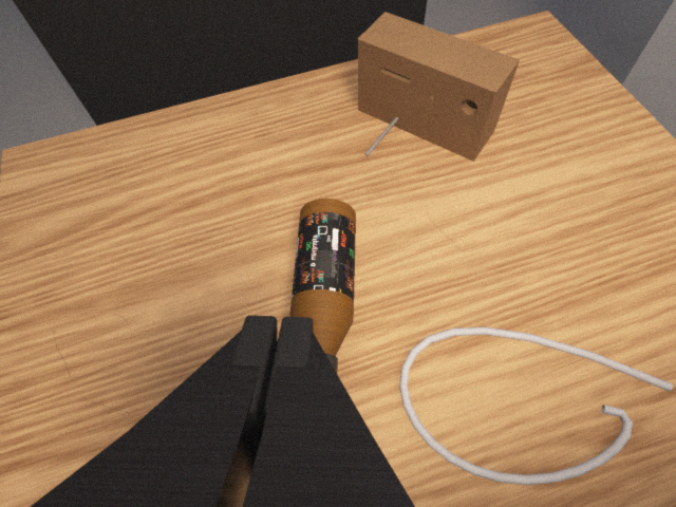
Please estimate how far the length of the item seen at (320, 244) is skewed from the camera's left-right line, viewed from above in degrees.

88

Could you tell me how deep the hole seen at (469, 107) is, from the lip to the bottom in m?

0.01

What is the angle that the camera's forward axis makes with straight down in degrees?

30

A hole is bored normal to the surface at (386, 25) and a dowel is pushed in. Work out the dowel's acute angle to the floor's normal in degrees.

0

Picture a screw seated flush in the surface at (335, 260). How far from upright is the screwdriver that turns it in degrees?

24

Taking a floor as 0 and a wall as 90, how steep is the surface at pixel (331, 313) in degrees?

32

